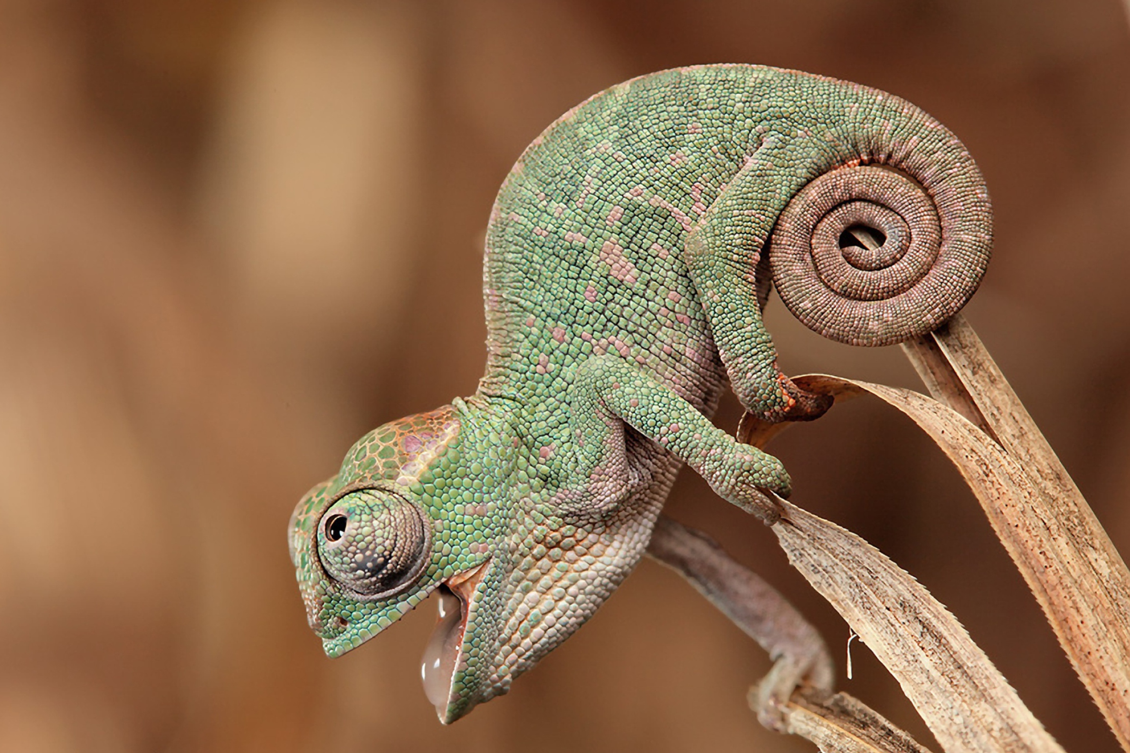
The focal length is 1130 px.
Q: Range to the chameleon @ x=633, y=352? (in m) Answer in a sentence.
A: The camera sees the chameleon @ x=633, y=352 at a depth of 0.093 metres.
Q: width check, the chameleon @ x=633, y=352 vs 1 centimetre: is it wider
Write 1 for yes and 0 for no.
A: 1
